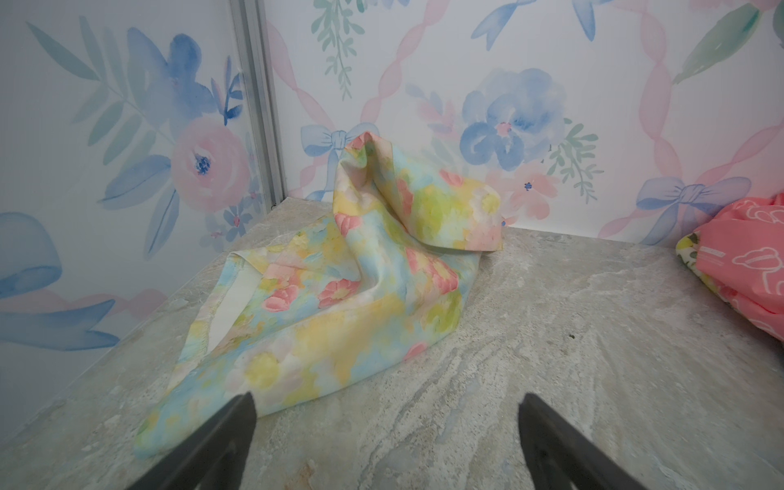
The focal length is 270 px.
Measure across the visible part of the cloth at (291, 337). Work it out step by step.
Real size: about 31.0 cm
Edges: (185, 437), (463, 178)
Size in the image = sqrt((463 - 185)^2 + (437 - 178)^2) = 380 px
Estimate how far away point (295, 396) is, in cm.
19.0
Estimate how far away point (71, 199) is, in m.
0.24
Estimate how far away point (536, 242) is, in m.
0.43
